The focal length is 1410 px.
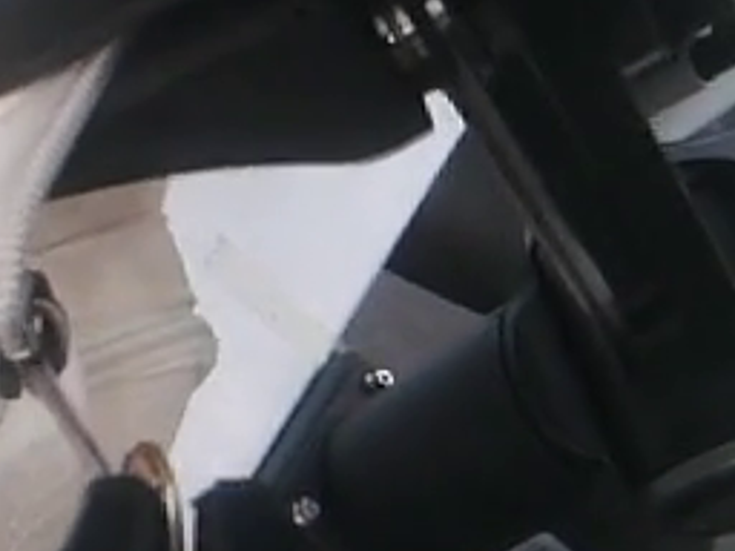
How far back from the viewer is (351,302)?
0.542 metres

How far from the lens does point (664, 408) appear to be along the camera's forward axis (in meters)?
0.364

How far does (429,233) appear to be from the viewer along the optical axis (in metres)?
1.070

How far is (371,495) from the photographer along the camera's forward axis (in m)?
0.440

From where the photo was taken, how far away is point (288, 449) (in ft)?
1.535

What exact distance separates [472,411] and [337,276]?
14.4 centimetres

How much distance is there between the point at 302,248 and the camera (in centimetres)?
54.3

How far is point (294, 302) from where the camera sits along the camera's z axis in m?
0.521

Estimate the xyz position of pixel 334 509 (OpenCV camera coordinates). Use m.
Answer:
(-0.011, 0.073, 0.448)

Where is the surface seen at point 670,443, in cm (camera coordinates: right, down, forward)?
(7.4, 4.1, 37.0)

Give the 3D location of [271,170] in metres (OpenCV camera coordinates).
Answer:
(-0.038, -0.042, 0.560)

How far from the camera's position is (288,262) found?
1.746 ft

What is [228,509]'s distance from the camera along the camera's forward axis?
0.355ft

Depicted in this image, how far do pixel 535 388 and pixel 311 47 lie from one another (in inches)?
8.63
